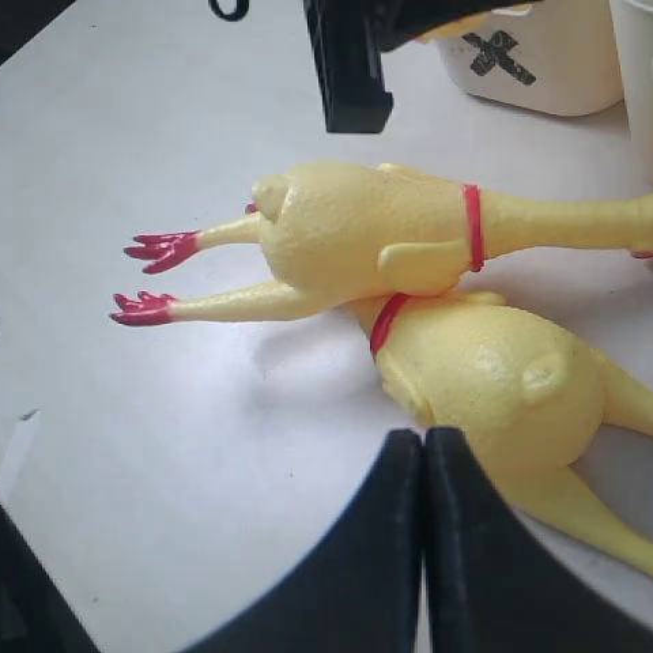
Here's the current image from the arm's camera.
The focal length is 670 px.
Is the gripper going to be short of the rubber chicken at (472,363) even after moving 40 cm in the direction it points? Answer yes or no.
No
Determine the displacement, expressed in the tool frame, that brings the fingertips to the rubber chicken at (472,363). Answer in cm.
2.6 to the right, then 6.7 down, then 18.4 forward
